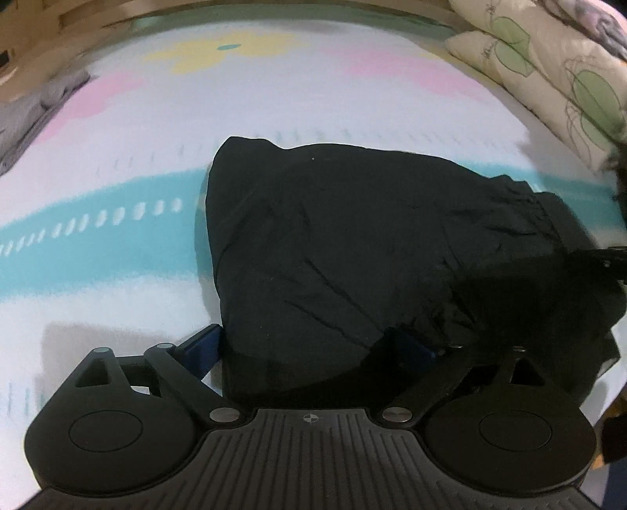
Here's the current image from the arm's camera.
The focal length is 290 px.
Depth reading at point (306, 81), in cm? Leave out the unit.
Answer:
35.5
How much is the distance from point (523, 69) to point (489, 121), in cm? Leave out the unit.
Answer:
27.1
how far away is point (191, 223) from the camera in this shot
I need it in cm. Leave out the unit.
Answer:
19.5
